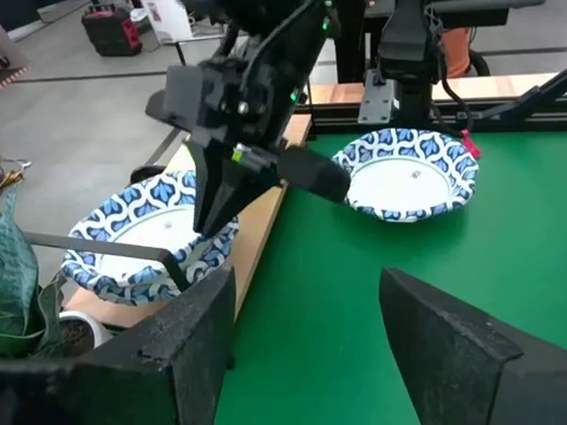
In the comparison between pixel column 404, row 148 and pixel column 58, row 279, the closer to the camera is pixel column 58, row 279.
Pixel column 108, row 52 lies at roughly 3671 mm from the camera.
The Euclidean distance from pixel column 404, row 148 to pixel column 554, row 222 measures 204 mm.
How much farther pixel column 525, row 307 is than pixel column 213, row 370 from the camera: 296 mm.
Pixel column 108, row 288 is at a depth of 338 mm.
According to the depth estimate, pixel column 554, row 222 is 443 mm from the camera.
